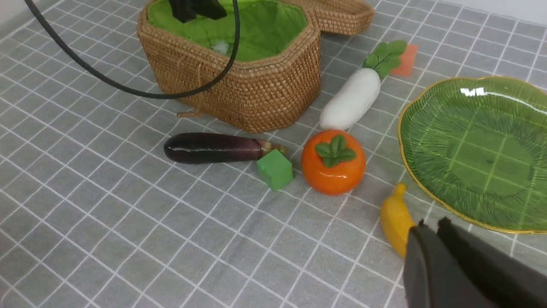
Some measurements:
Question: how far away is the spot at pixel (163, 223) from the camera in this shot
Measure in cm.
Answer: 51.0 centimetres.

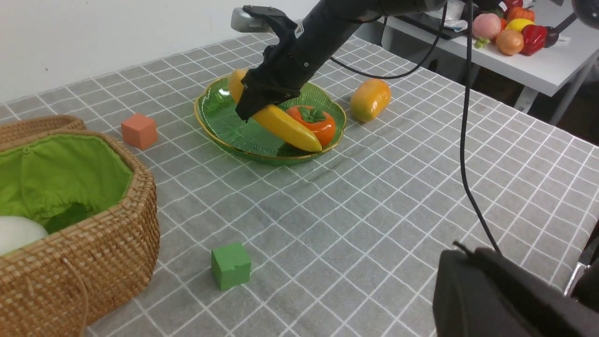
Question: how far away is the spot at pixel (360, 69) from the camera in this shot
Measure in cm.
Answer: 93.8 centimetres.

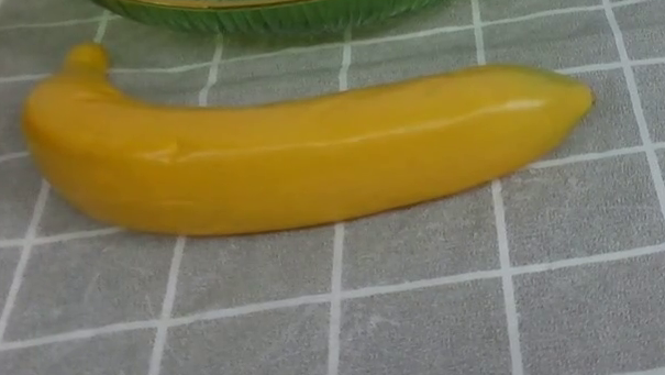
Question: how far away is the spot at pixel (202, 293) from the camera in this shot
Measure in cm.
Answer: 29.9 centimetres.

